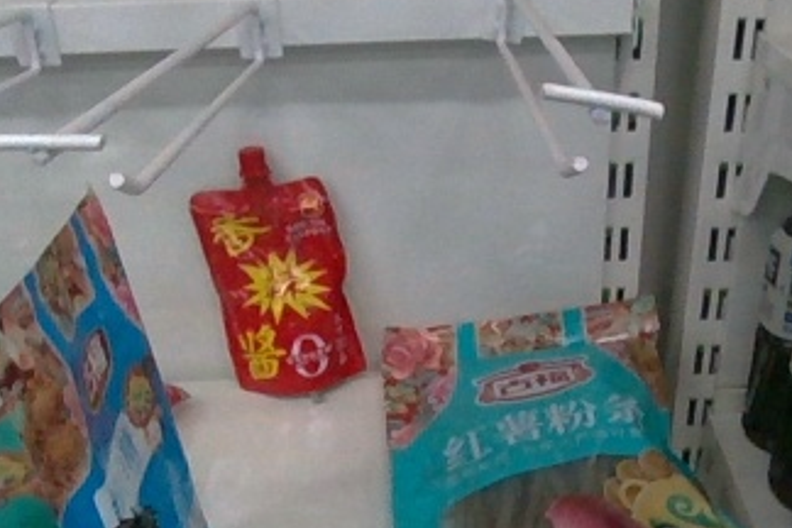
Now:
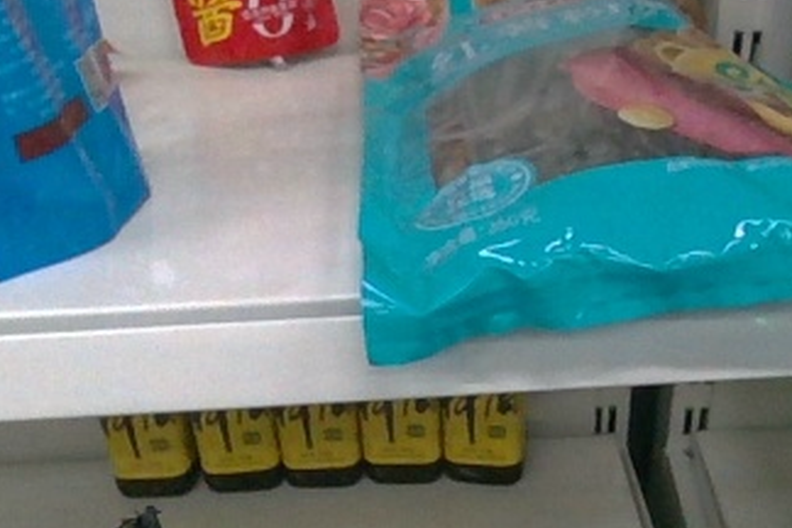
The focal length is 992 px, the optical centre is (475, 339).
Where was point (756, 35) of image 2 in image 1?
[715, 348]
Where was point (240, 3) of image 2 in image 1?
[285, 351]
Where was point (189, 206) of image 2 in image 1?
out of view
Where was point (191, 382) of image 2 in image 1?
out of view
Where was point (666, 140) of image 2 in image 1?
out of view
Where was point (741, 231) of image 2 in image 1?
out of view
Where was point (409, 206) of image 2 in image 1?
out of view
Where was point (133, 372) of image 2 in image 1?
out of view
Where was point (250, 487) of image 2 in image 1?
out of view
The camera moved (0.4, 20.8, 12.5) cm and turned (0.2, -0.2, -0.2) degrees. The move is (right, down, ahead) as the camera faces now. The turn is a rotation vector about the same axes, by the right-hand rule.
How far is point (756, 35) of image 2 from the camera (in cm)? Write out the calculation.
In image 1: (715, 348)
Lens distortion: small
Corrected for the turn = (715, 348) rotated by (-0.2, 0.2, 0.2) degrees = (719, 352)
Shift in y = 352 - 35 = 317 px
Pixels from centre = 352 - 339 = 13 px
Depth = (focal length · move down - pixels from centre · move ahead) / shift = (992 · 20.8 - 13 · 12.5) / 317 = (20633.6 - 162.5) / 317 = 20471.1 / 317 = 64.6 cm
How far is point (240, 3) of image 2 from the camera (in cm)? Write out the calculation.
In image 1: (285, 351)
Lens distortion: small
Corrected for the turn = (285, 351) rotated by (-0.2, 0.2, 0.2) degrees = (289, 354)
Shift in y = 354 - 3 = 351 px
Pixels from centre = 354 - 339 = 15 px
Depth = (focal length · move down - pixels from centre · move ahead) / shift = (992 · 20.8 - 15 · 12.5) / 351 = (20633.6 - 187.5) / 351 = 20446.1 / 351 = 58.3 cm
